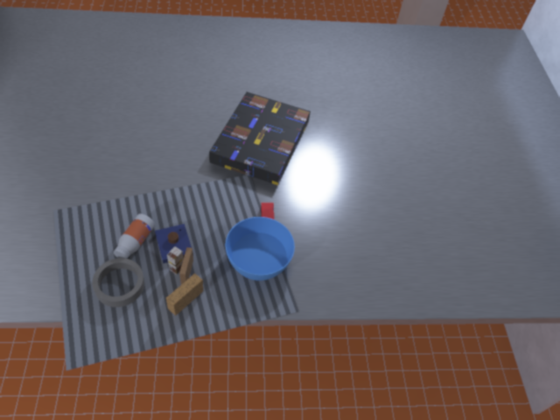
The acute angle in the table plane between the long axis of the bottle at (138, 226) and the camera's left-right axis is 67 deg.
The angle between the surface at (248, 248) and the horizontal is 0 deg.
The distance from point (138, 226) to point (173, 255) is 12 cm.
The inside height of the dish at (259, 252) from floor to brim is 4 cm.
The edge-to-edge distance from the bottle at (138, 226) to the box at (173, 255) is 8 cm.
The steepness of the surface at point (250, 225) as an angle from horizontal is 75 deg.
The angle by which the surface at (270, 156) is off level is 0 deg.
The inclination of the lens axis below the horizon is 53 deg.
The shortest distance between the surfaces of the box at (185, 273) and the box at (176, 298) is 1 cm.
